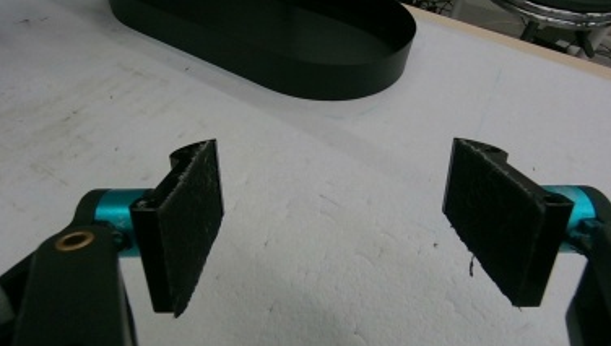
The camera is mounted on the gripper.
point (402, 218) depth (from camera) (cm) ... 19
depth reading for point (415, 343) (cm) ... 15
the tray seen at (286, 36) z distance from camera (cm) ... 32
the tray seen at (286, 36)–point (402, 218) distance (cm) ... 21
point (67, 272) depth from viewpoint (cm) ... 6
